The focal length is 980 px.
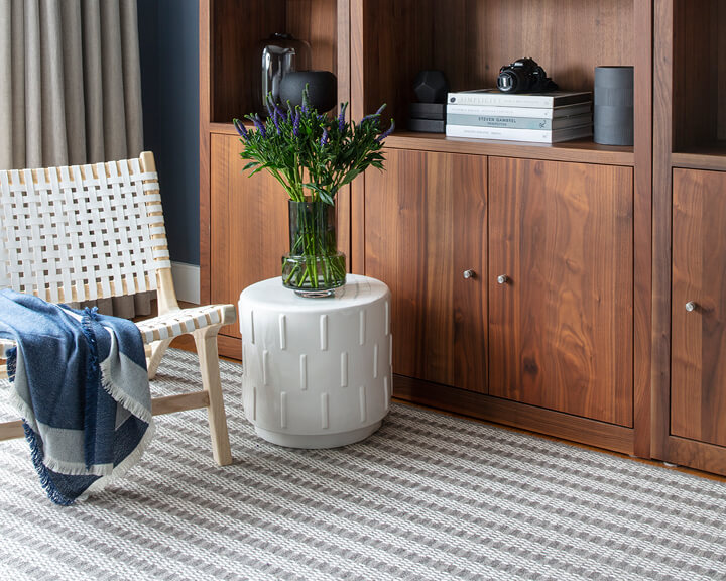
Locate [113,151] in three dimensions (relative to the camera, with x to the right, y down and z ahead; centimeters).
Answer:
(-86, -48, 336)

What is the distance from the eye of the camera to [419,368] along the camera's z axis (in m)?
2.65

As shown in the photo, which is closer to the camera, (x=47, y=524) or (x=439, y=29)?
(x=47, y=524)

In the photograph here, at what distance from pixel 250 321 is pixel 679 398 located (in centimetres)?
101

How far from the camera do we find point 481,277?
8.12 ft

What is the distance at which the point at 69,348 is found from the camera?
2021mm

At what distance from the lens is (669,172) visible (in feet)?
6.97

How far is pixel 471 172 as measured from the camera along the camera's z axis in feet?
8.00

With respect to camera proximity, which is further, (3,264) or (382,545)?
(3,264)

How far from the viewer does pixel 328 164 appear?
2.39 m

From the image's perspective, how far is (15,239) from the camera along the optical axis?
2422mm

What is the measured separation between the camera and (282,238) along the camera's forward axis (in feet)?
9.34

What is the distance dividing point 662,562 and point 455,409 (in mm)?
836

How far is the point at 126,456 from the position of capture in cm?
210

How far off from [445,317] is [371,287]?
0.79 feet

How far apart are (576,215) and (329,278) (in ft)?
1.97

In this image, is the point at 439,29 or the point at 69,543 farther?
the point at 439,29

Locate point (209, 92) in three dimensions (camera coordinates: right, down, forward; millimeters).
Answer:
(-459, -591, 2920)

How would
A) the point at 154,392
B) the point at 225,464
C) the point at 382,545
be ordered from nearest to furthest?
the point at 382,545 → the point at 225,464 → the point at 154,392

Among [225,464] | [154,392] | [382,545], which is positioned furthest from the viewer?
[154,392]

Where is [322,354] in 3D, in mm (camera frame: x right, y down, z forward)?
(-95, 149, 2283)

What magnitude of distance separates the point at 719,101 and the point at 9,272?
1773mm

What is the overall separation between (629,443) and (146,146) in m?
2.16
